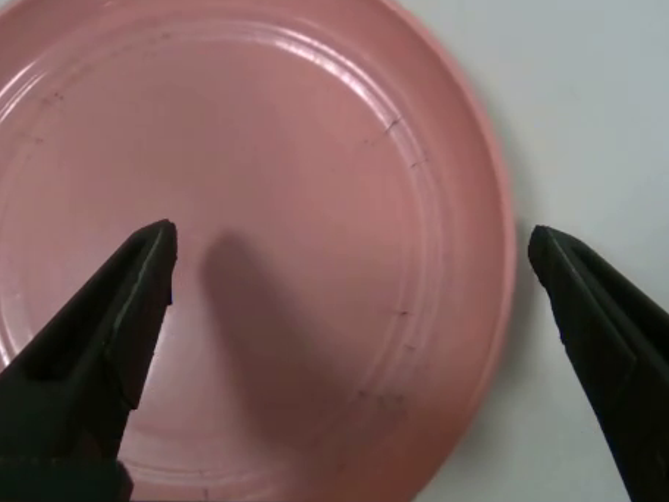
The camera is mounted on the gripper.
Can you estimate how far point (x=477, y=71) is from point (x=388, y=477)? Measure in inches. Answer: 6 inches
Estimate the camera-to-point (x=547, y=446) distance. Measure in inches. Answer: 6 inches
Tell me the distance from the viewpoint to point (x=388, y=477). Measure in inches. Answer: 6 inches
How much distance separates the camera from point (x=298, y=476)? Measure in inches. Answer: 6 inches
